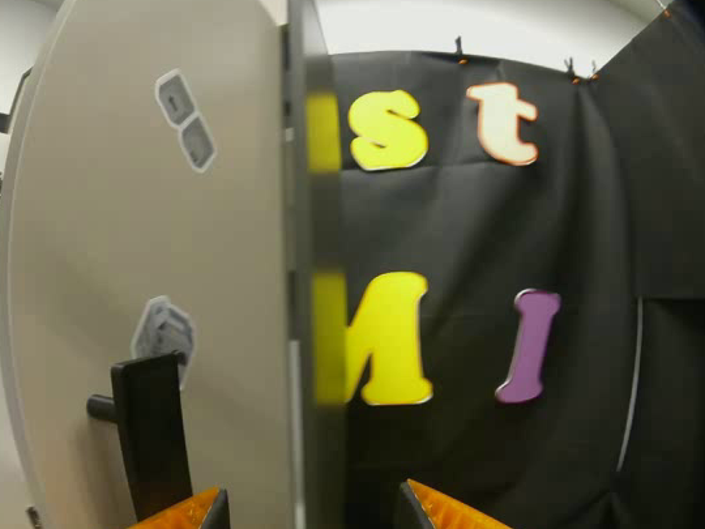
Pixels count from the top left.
Next, the distance between the spot at (532,455) and the spot at (298,62). (Unit: meters) Use a full sentence.
The 3D distance between the spot at (532,455) and the spot at (298,62) comes to 1.002 m.
Check if the spot at (278,527) is closer to camera than the spot at (532,455).
yes
Estimate how far the spot at (563,212) lies from the spot at (456,438) in the physical scene. (Unit: meters) Use a full sentence.
The direct distance between the spot at (456,438) and the spot at (563,212) works out to 0.638 m.
